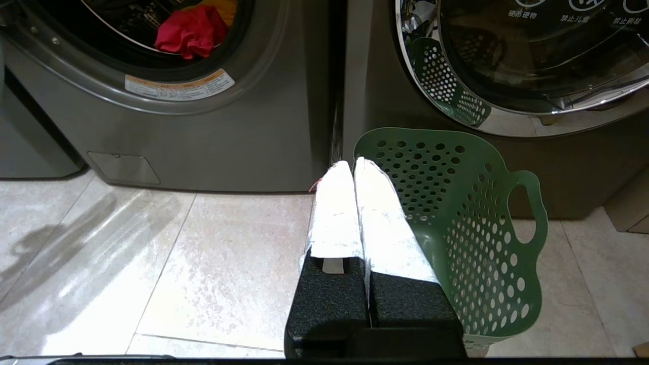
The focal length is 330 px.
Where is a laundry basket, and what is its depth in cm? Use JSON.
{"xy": [454, 181], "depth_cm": 70.4}
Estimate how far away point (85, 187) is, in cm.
95.2
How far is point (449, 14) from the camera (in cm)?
49.2
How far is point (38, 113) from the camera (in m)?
0.807
